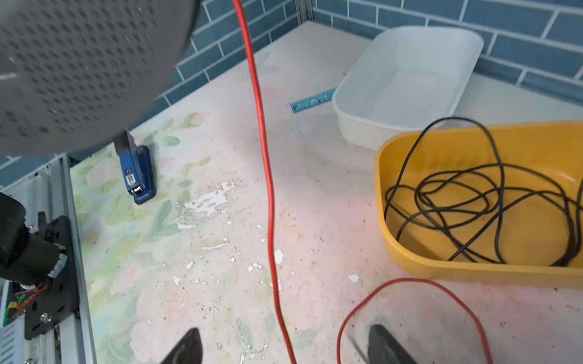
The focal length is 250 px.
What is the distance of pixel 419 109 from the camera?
1.418 feet

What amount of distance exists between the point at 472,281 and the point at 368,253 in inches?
4.13

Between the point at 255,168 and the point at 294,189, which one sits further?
the point at 255,168

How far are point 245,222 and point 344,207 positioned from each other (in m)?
0.145

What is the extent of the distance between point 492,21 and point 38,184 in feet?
3.048

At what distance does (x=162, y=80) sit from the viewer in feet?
0.400

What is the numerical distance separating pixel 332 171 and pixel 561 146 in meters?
0.259

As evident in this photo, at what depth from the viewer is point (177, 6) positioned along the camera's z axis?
108 millimetres

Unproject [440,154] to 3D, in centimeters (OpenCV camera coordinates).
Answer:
(19.1, -3.2, 33.4)

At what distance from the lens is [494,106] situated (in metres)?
0.408

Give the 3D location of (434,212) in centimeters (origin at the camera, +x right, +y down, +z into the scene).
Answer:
(17.6, 3.6, 31.6)

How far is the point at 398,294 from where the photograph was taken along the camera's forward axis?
273 mm

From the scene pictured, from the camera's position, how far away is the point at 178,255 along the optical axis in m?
0.356

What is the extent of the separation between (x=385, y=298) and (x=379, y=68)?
39.2 centimetres

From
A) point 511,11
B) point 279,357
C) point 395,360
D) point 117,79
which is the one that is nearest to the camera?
point 395,360

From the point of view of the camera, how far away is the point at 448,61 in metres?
0.458

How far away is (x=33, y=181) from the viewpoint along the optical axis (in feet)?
1.774

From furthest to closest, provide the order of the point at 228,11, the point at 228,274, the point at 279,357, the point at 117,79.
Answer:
1. the point at 228,11
2. the point at 228,274
3. the point at 279,357
4. the point at 117,79

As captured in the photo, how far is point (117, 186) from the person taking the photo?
47.6 cm

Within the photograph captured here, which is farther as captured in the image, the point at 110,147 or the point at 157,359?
the point at 110,147

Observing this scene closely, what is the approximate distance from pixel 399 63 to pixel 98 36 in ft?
1.688

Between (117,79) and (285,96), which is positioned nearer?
(117,79)

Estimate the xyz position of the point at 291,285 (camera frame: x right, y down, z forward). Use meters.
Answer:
(-0.001, 0.119, 0.300)
